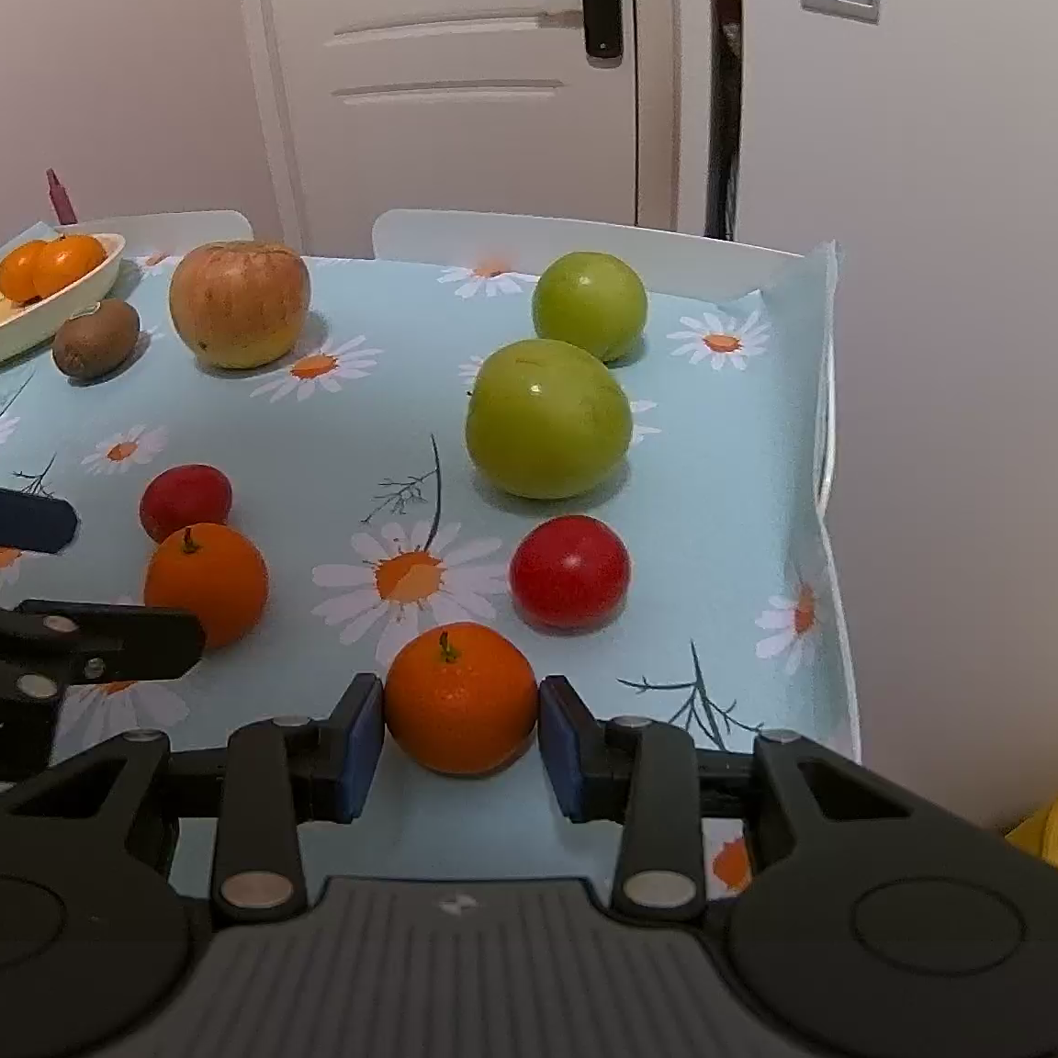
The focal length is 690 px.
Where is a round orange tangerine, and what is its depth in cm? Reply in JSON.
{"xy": [461, 700], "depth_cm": 13.4}
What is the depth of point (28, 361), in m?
0.40
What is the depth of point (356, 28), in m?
1.11
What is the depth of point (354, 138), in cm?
128.5
